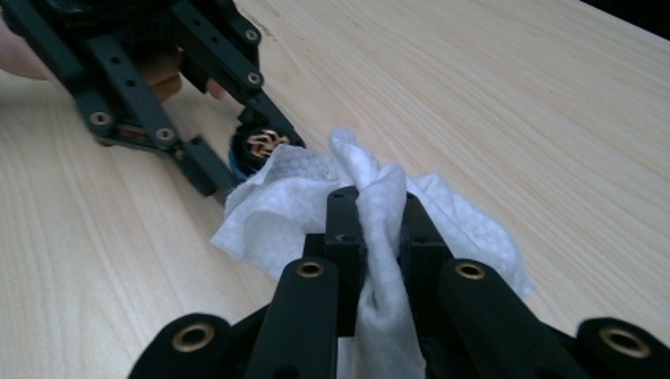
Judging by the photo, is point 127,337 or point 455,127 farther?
point 455,127

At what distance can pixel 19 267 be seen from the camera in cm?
17.3

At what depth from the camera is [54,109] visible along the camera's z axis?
0.241m

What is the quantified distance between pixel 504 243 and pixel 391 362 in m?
0.053

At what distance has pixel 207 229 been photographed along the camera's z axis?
192mm

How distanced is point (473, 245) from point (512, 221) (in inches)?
4.94

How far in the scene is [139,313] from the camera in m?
0.163

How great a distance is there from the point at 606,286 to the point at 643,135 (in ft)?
0.497

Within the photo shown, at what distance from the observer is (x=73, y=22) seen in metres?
0.127

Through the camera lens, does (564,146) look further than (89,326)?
Yes

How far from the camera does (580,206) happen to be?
0.713ft

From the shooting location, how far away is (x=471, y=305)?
58 millimetres

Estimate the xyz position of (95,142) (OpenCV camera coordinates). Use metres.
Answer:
(-0.158, -0.032, 0.225)

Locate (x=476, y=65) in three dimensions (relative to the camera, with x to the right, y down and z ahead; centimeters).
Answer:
(12.7, -11.2, 30.5)

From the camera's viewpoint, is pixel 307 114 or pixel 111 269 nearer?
pixel 111 269

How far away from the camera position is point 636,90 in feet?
0.970

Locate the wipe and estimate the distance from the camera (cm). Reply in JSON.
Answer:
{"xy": [316, 202], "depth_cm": 9.9}

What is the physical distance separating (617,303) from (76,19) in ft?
0.920
